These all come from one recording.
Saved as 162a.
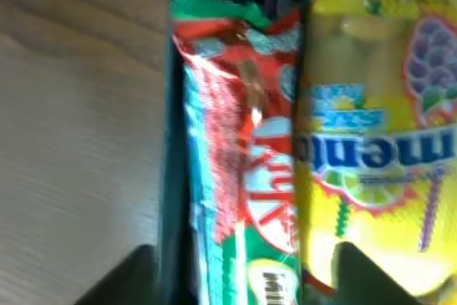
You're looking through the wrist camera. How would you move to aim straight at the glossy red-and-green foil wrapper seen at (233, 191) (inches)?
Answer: 0.1 in left; 0.4 in up
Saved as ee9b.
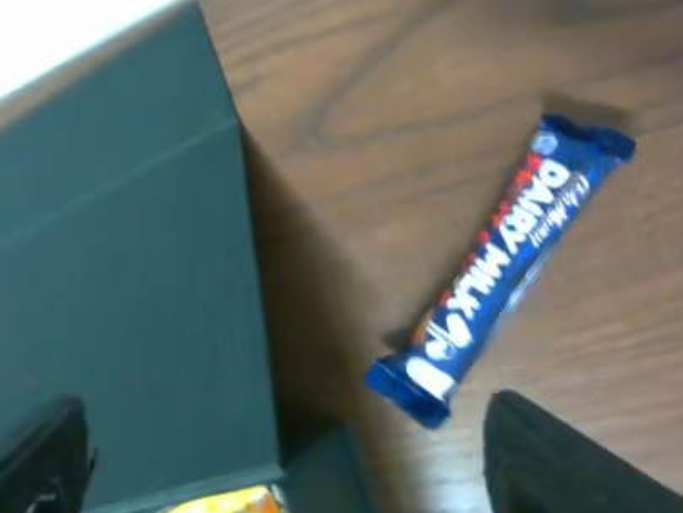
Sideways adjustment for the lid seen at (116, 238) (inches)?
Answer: 3.8 in left
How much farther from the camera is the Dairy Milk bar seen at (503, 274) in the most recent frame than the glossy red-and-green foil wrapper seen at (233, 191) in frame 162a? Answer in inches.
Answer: 4.6 in
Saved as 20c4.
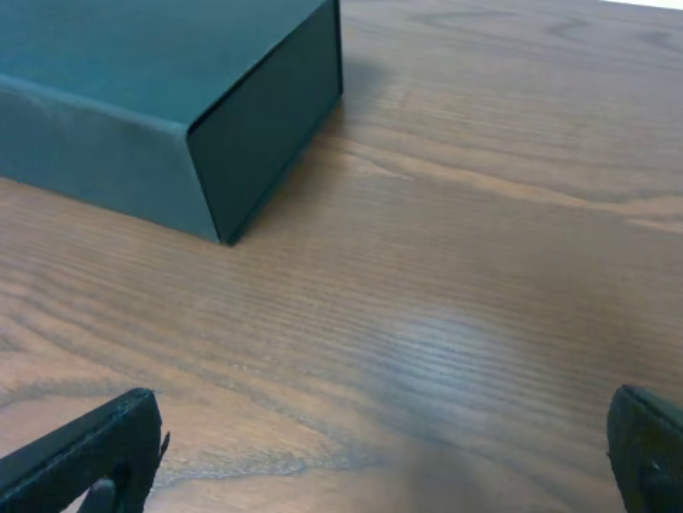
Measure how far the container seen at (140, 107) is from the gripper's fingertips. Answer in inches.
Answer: 7.7 in
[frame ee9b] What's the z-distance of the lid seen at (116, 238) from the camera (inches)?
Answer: 12.6 in
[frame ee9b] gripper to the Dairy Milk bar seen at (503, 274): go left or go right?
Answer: right
